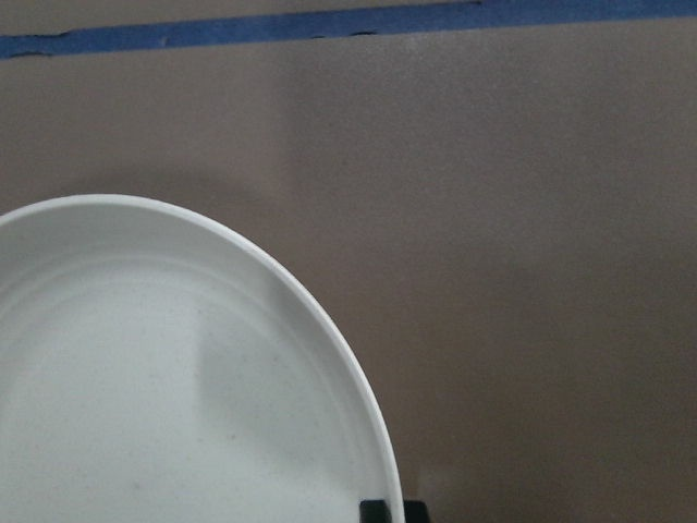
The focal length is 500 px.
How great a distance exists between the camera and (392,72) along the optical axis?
182mm

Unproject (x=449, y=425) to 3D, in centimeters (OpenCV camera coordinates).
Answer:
(3.5, 5.8, 17.8)

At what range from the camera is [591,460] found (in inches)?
6.76

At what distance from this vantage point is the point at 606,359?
172mm

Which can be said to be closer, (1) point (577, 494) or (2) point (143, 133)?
(1) point (577, 494)

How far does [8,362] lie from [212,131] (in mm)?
117

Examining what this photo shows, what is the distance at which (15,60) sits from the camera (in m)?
0.201

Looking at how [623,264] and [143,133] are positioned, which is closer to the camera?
[623,264]

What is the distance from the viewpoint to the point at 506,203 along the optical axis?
176mm

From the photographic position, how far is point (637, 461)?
17.0 centimetres

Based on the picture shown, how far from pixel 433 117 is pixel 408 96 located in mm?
12

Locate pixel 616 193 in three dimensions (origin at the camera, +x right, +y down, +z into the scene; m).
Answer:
(0.091, -0.023, 0.172)

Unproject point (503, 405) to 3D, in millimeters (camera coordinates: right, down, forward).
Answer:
(54, 51, 176)

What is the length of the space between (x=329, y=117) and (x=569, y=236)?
95 millimetres

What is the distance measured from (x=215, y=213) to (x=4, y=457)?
0.124 m

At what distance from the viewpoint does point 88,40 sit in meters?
0.197

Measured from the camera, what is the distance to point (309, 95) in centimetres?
18.5

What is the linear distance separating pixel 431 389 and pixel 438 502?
0.131ft

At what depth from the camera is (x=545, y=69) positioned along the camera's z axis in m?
0.175

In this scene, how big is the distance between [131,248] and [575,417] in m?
0.166
